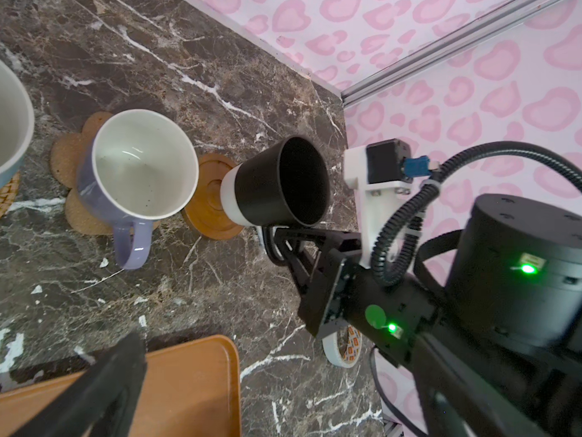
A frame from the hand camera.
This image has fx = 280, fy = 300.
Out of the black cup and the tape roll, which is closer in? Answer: black cup
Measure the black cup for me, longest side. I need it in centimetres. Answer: 12.1
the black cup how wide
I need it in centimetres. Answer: 7.6
